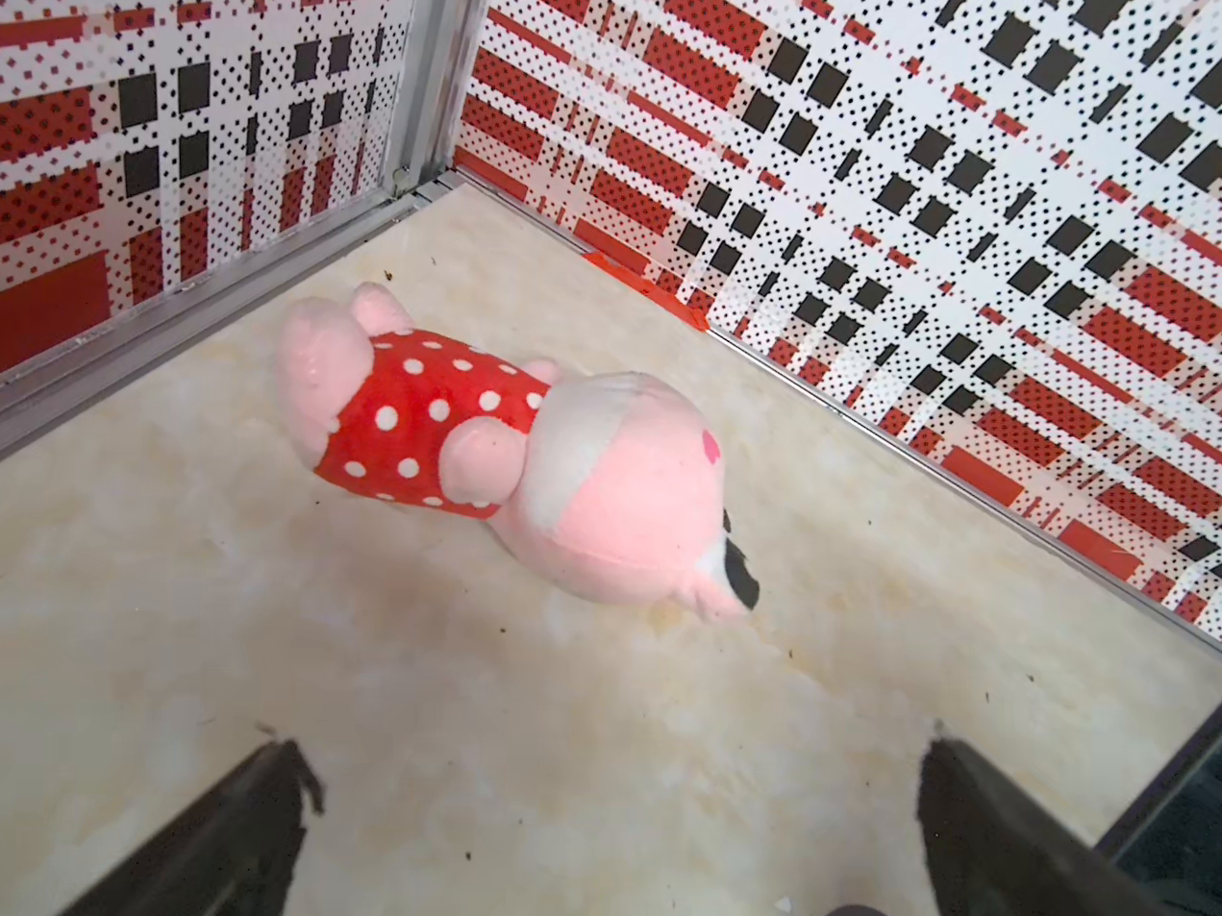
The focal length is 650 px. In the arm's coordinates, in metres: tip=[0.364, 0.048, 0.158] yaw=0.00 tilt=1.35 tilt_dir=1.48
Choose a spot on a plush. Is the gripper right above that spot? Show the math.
Plush: at (588, 467)
Where the gripper would land: below the image
Error right in the image ≈ 0.022 m
Error up in the image ≈ 0.129 m
Image right, in the arm's axes = (cos(yaw), sin(yaw)) = (cos(0.00), sin(0.00)) = (1.000, 0.000)
Image up, in the arm's axes = (-sin(yaw), cos(yaw)) = (0.000, 1.000)
Move = error right · image right + error up · image up = 0.022 · (1.000, 0.000) + 0.129 · (0.000, 1.000) = (0.022, 0.129) m
New position = tip + move = (0.364, 0.048) + (0.022, 0.129) = (0.386, 0.177) m
Length of the move = √(0.022² + 0.129²) = 0.131 m
Lined up (within 0.02 m)? 0.131 ≥ 0.02, so no
